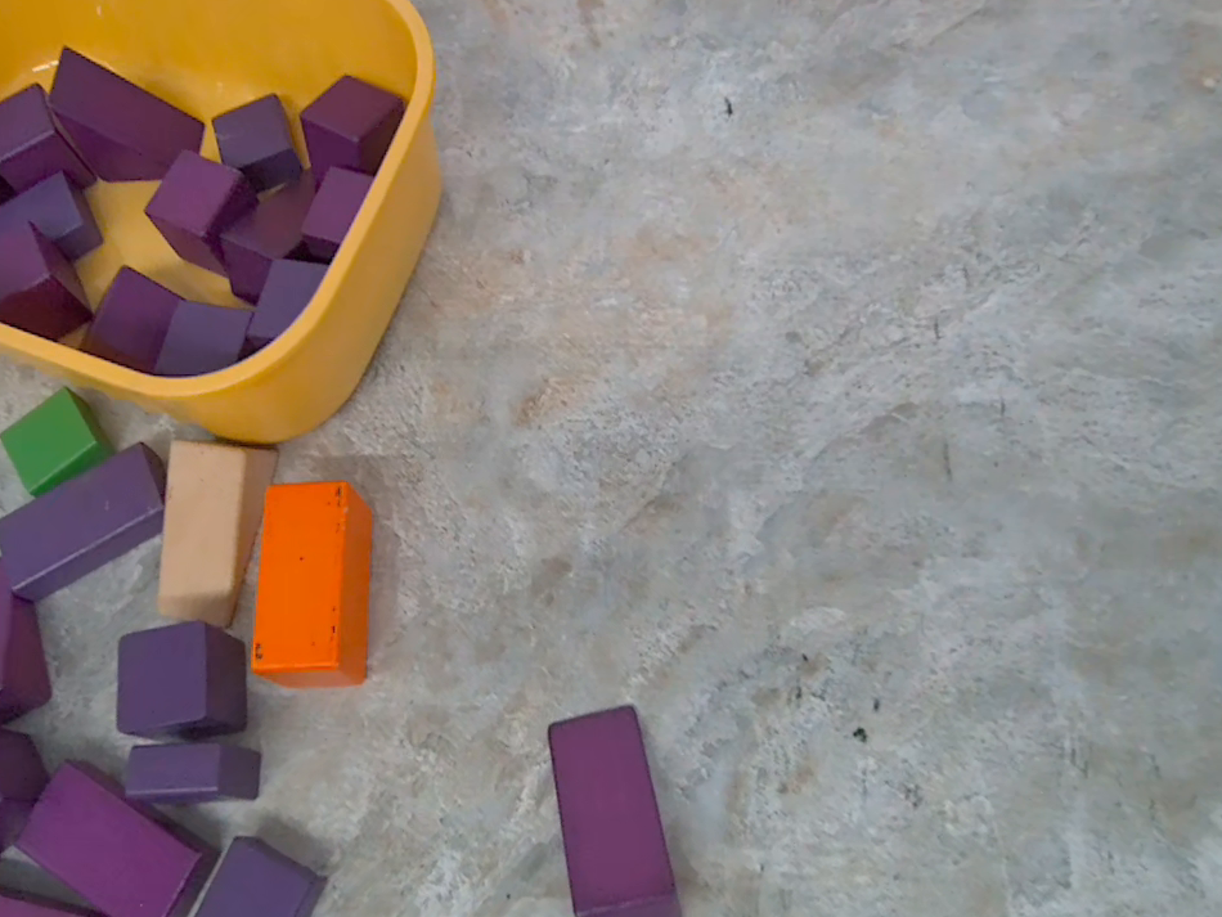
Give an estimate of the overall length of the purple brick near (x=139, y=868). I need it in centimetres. 6.3 centimetres.
